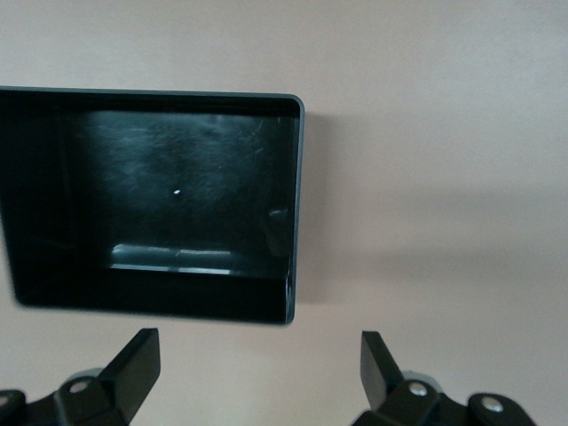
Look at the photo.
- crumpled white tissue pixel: Can't see any crumpled white tissue
- pixel of the box: column 177, row 204
